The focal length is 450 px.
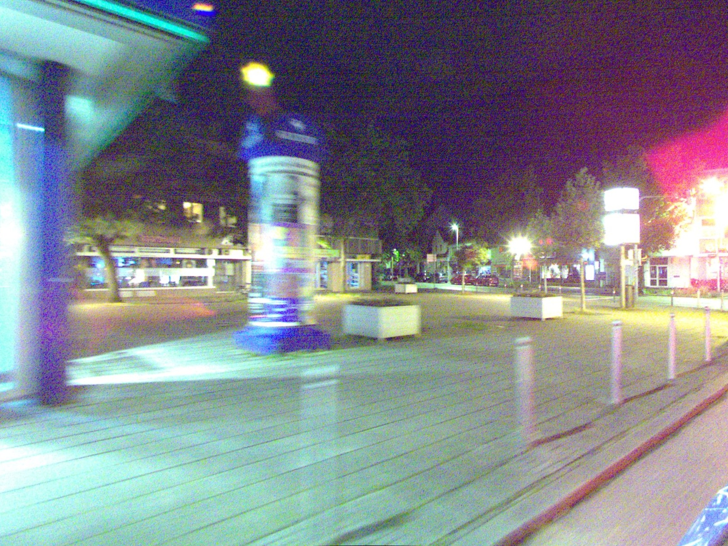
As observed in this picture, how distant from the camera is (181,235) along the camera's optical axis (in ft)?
94.9

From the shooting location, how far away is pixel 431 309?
18197 millimetres

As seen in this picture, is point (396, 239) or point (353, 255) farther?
point (396, 239)

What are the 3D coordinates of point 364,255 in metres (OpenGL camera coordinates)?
(0.03, 1.44, -39.01)

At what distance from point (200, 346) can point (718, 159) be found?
4567cm

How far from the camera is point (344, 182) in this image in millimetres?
27572

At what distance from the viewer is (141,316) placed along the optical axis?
14.9 m

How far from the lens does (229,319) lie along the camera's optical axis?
14.1 meters

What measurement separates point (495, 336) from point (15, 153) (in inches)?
350

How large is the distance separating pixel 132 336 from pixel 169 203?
14.8m

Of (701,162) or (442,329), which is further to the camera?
(701,162)

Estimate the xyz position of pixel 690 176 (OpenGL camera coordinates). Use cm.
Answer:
(2565, 726, -3497)

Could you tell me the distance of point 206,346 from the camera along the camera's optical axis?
8654 millimetres

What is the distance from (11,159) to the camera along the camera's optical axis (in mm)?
5048

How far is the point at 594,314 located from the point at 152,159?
1914 centimetres

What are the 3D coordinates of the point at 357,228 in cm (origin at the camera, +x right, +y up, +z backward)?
(-48, 332, -3485)

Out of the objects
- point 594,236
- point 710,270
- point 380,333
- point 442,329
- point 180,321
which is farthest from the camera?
point 710,270

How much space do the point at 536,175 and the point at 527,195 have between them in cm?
335

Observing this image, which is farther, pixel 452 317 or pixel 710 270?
pixel 710 270

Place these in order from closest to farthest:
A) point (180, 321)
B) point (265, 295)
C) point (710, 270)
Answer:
1. point (265, 295)
2. point (180, 321)
3. point (710, 270)

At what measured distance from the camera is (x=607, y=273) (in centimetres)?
4771

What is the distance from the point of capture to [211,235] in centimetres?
2611

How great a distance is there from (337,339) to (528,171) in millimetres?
49047
